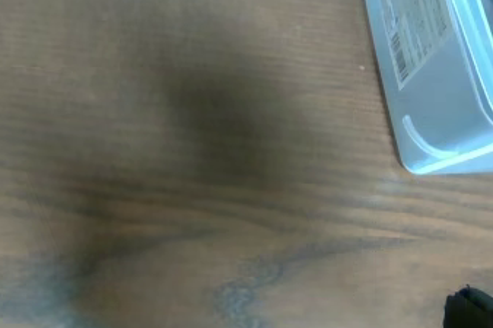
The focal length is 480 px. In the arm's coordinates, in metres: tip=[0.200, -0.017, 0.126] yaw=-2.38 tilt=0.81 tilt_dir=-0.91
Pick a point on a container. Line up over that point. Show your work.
Container: pixel (457, 67)
Going straight down, the gripper lands at: (182, 312)
Gap right in the image ≈ 0.102 m
Gap up in the image ≈ 0.092 m
Image right, in the arm's axes = (cos(yaw), sin(yaw)) = (cos(-2.38), sin(-2.38)) = (-0.724, -0.690)
Image up, in the arm's axes = (-sin(yaw), cos(yaw)) = (0.690, -0.724)
Move = gap right · image right + gap up · image up = 0.102 · (-0.724, -0.690) + 0.092 · (0.690, -0.724) = (-0.010, -0.137) m
New position = tip + move = (0.200, -0.017) + (-0.010, -0.137) = (0.190, -0.154) m
Length of the move = √((-0.010)² + (-0.137)²) = 0.137 m
Already lined up (within 0.02 m)? 0.137 ≥ 0.02, so no
